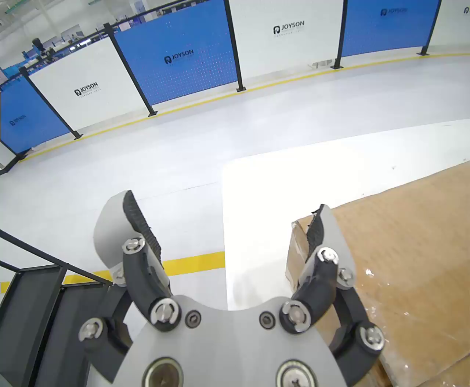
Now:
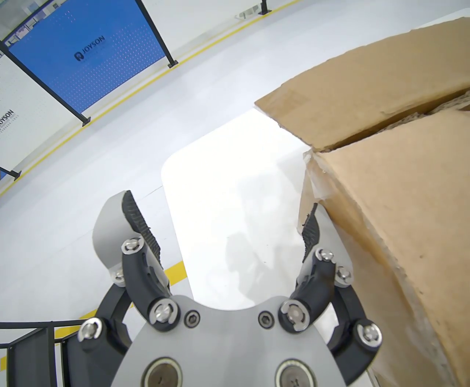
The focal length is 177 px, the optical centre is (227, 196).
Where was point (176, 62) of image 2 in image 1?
[244, 89]
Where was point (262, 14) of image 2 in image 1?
[333, 68]
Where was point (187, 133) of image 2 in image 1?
[235, 150]
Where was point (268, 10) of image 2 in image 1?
[340, 66]
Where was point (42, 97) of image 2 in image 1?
[126, 82]
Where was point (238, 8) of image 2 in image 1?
[313, 58]
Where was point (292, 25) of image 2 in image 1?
[359, 85]
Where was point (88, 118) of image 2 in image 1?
[155, 112]
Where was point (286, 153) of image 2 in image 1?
[327, 185]
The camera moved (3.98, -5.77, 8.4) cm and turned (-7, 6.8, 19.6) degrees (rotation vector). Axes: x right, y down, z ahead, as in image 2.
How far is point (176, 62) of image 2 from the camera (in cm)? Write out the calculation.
In image 1: (244, 89)
Lens distortion: too large to triangulate
Estimated depth ≈ 214.2 cm
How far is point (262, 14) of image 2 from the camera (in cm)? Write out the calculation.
In image 1: (333, 68)
Lens distortion: too large to triangulate
Estimated depth ≈ 210.5 cm
